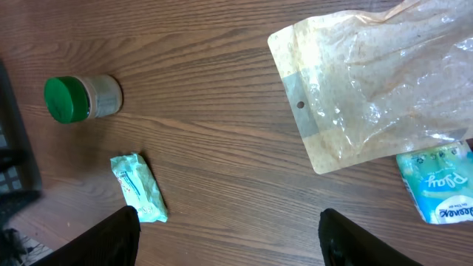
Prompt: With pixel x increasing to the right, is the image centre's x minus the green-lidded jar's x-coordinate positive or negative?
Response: Positive.

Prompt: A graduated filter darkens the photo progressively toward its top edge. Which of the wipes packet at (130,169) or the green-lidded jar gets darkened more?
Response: The green-lidded jar.

